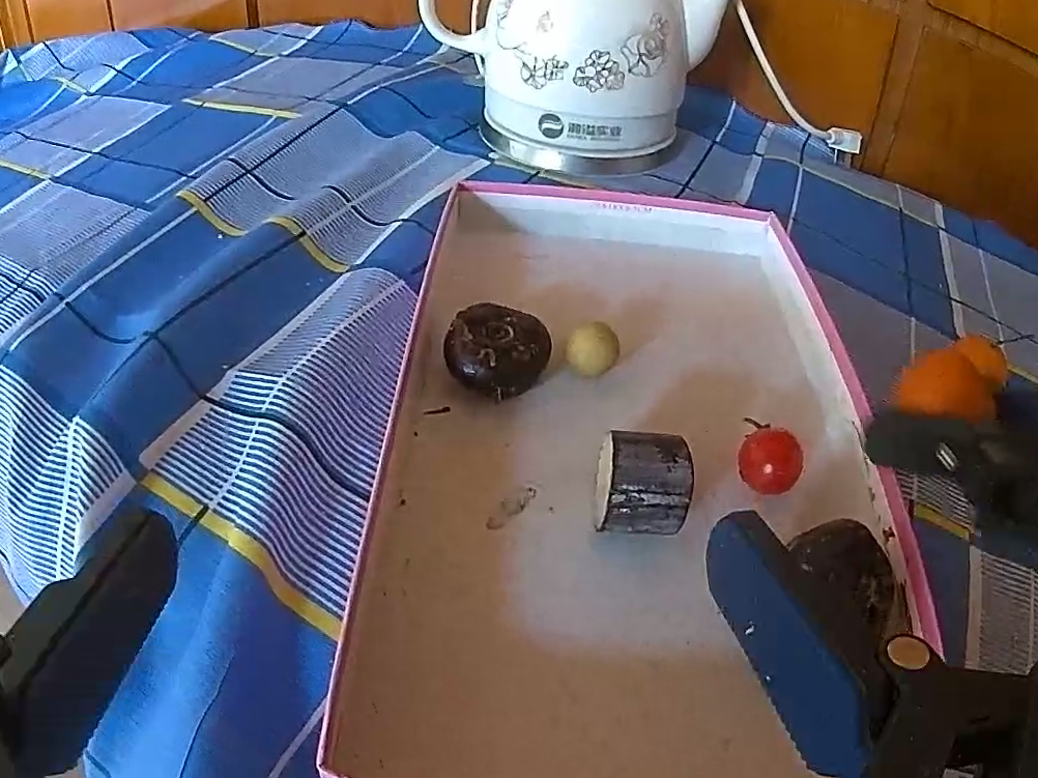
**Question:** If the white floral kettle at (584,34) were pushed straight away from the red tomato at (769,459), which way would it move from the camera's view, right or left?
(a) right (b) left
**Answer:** b

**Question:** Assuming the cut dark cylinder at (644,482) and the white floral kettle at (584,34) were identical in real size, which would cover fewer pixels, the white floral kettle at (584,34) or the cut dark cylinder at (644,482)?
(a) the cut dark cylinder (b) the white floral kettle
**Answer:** b

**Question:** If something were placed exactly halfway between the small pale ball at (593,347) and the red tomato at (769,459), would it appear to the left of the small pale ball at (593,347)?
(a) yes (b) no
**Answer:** b

